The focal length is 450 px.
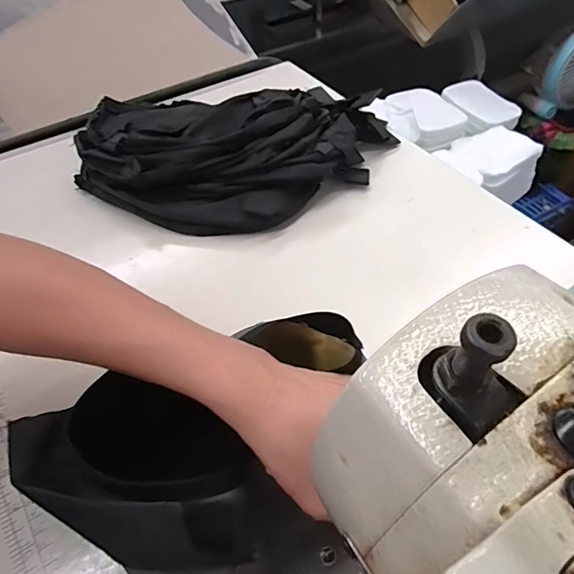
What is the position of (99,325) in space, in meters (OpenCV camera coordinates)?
(-0.100, 0.021, 0.239)

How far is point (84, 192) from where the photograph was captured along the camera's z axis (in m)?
0.48

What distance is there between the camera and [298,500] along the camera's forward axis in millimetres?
233

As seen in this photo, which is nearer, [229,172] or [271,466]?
[271,466]

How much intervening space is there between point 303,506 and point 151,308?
0.446 ft

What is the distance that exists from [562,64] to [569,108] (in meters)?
0.14

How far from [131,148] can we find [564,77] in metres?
1.34

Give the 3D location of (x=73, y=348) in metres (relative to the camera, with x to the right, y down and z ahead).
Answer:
(-0.121, 0.035, 0.255)

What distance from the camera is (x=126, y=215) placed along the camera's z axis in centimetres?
45.9

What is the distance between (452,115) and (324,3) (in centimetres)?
195.8

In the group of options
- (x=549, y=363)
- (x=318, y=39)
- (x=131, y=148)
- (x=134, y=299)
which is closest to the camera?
(x=549, y=363)

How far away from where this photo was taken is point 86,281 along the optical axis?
10.04 inches

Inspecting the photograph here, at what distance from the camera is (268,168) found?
1.474 feet

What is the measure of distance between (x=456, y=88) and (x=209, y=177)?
81.7 cm

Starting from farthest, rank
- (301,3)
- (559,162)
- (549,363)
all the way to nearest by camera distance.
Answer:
(301,3) → (559,162) → (549,363)

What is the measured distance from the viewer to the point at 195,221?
44.4cm

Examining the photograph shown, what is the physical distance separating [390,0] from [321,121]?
735mm

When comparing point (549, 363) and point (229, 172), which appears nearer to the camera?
point (549, 363)

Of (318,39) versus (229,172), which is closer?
(229,172)

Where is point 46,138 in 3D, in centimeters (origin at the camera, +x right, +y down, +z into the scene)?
(-29.3, -18.0, 54.7)

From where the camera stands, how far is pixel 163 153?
1.453 feet

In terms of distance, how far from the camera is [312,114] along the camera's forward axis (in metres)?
0.49

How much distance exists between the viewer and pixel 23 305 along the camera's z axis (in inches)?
9.39
